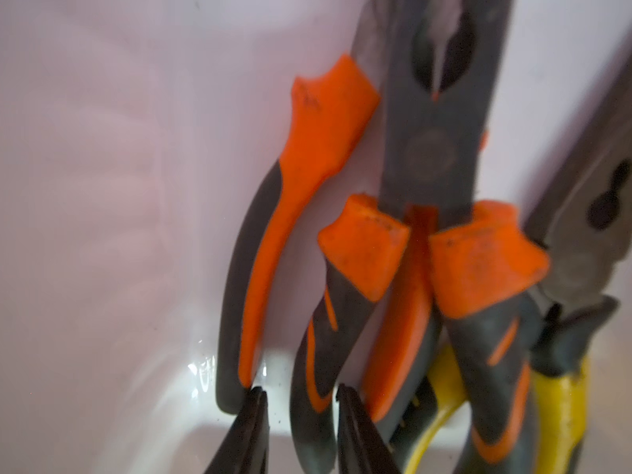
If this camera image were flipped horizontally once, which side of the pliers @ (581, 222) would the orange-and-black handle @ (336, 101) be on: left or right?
right

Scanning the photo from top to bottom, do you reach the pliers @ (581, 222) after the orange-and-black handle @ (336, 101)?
yes

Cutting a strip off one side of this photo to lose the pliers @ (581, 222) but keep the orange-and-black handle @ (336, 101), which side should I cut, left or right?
right

